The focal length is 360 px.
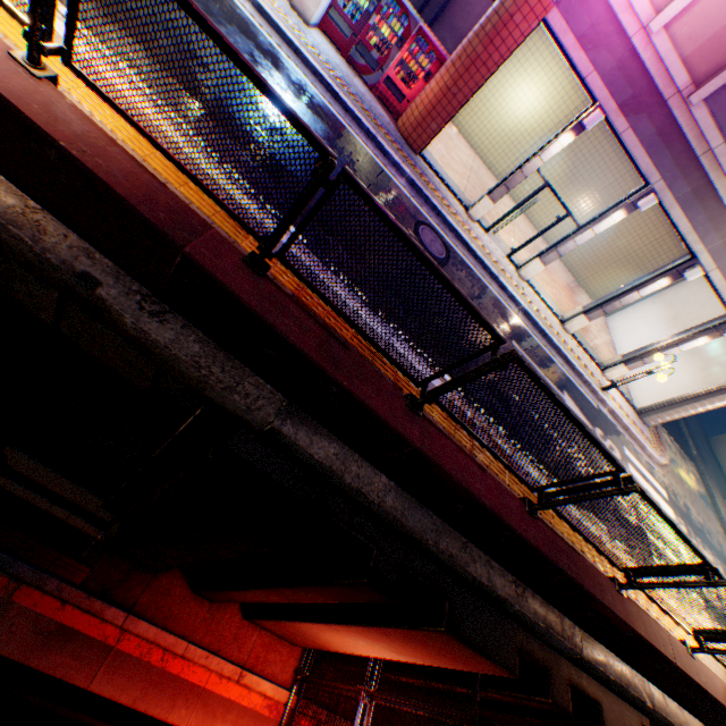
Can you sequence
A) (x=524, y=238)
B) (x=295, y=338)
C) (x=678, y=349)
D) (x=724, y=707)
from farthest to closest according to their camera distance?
(x=524, y=238), (x=678, y=349), (x=724, y=707), (x=295, y=338)

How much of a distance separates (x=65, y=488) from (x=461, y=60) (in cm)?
1407

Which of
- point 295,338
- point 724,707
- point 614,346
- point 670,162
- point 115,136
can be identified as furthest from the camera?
point 614,346

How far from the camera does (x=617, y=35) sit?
866 cm

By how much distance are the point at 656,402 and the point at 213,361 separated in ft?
59.7

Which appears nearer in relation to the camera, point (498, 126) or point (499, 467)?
point (499, 467)

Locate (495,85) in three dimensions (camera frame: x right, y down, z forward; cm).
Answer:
(568, -1192, 1560)

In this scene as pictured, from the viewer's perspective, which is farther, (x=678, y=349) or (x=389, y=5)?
(x=678, y=349)

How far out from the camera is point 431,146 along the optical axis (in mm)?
13172

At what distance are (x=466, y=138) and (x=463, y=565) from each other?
1848 cm

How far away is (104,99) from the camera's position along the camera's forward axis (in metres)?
3.13

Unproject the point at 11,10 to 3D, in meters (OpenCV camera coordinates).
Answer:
(-2.79, -2.80, 2.88)

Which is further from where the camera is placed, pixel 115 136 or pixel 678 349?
pixel 678 349

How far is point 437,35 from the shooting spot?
1327 centimetres

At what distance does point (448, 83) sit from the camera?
33.4 feet

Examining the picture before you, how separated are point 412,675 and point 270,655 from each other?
3.48 meters

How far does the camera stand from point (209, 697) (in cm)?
740

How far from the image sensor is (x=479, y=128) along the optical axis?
16750 millimetres

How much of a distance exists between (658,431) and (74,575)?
21838mm

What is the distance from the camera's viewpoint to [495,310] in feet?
35.3

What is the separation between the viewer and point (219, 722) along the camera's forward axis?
734cm

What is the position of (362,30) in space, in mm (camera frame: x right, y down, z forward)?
(-16, -9530, 10391)

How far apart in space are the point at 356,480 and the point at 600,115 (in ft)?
36.7
